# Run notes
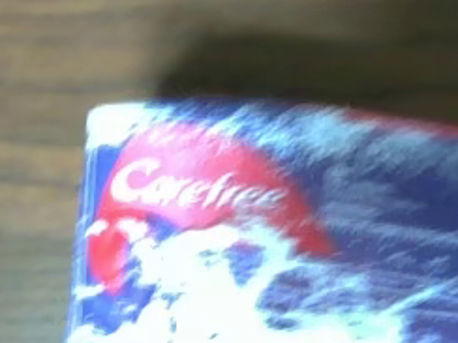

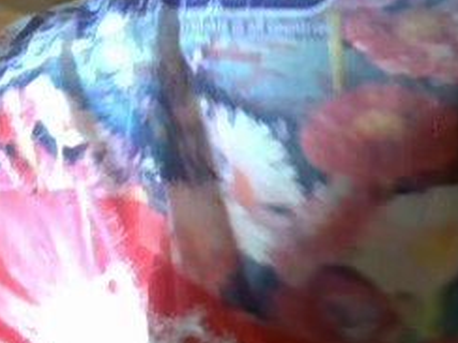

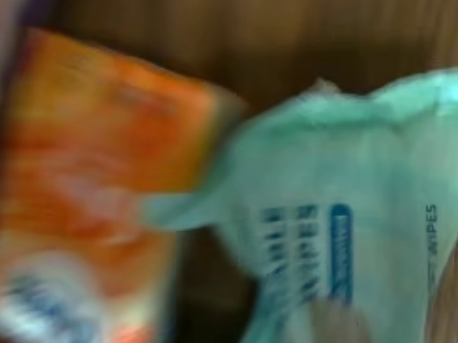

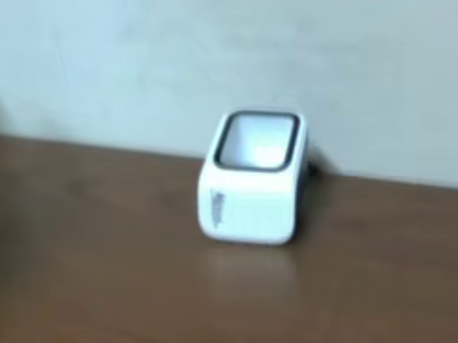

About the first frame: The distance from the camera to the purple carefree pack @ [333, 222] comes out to 13.5 centimeters.
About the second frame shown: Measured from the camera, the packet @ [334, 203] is 6.5 centimeters away.
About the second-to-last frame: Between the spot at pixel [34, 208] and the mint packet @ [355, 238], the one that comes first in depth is the mint packet @ [355, 238].
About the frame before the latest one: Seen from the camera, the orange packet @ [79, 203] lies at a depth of 14.8 centimeters.
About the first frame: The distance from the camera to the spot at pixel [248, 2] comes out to 20.2 centimeters.
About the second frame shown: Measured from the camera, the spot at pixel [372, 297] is 6.6 centimeters away.
